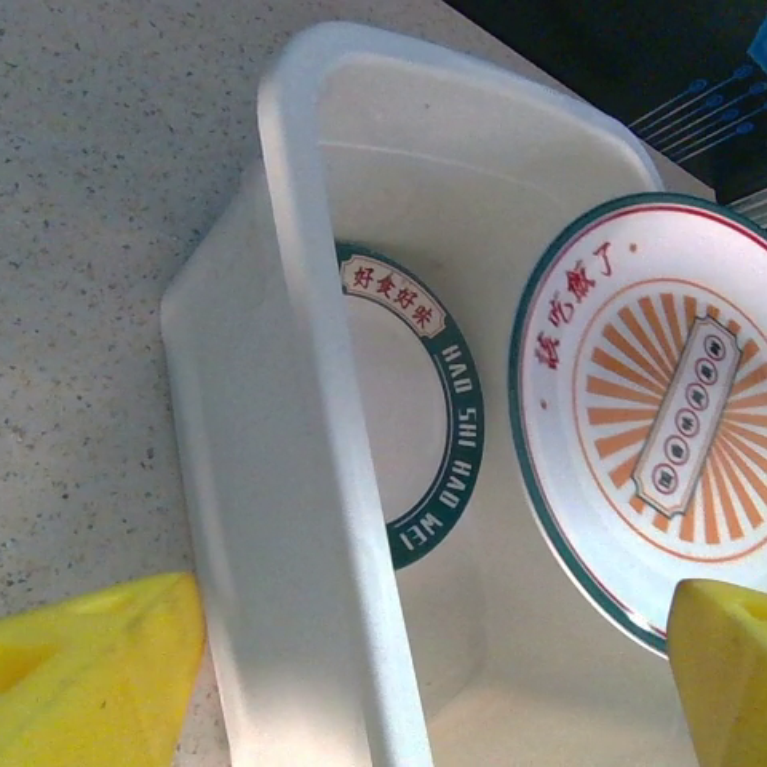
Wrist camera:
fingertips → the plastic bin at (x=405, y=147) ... 9.2 in
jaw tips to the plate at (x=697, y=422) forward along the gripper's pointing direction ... 5.6 in
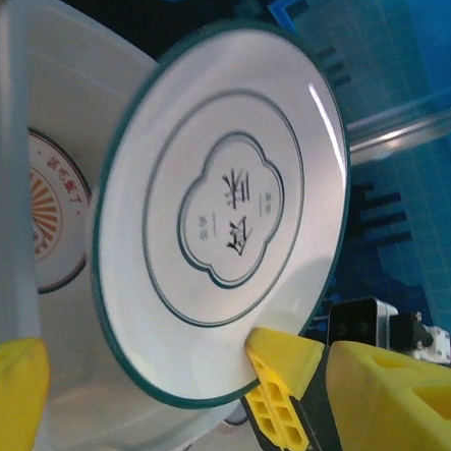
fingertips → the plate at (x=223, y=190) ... 4.3 in
